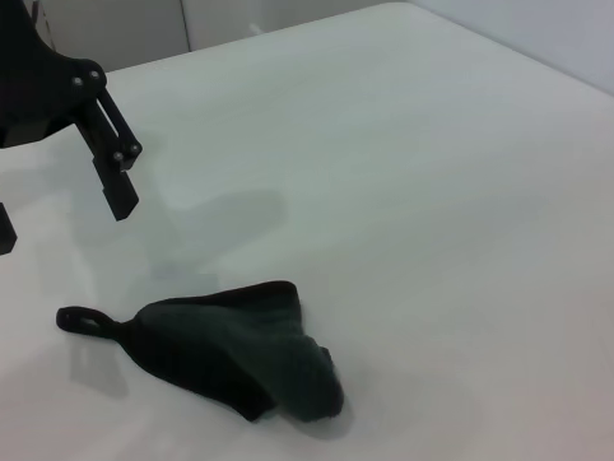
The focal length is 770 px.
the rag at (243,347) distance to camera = 15.2 inches.
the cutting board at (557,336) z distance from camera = Cutting board not found.
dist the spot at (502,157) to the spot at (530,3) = 7.4 inches.
